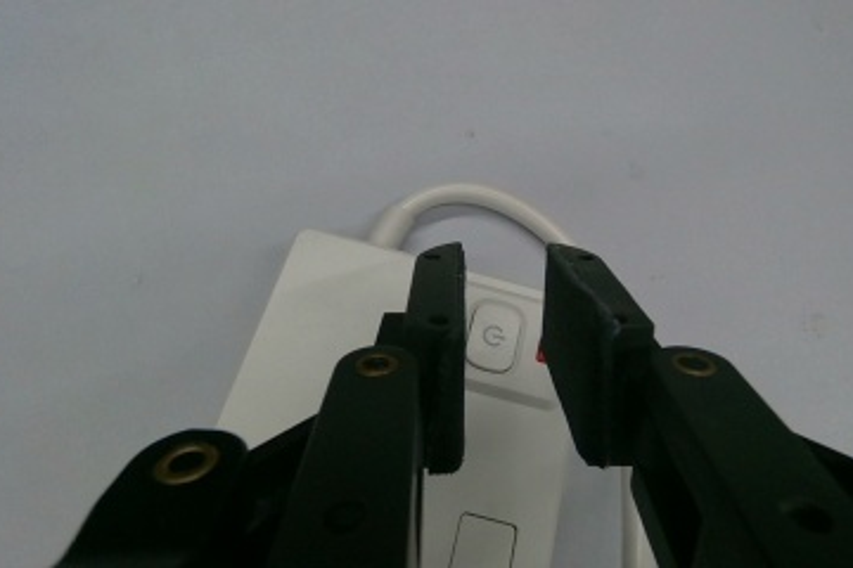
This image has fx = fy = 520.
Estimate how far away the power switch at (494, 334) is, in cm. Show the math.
Physical span: about 1.9 cm
Edge pixels: (487, 371), (500, 304)
Span in pixels = sqrt((500 - 487)^2 + (371 - 304)^2) = 68 px
Distance from the camera = focal length * physical span / span in pixels = 520 * 1.9 / 68 = 14.5 cm
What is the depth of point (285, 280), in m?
0.139
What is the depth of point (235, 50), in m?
0.198
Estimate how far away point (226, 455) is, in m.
0.061
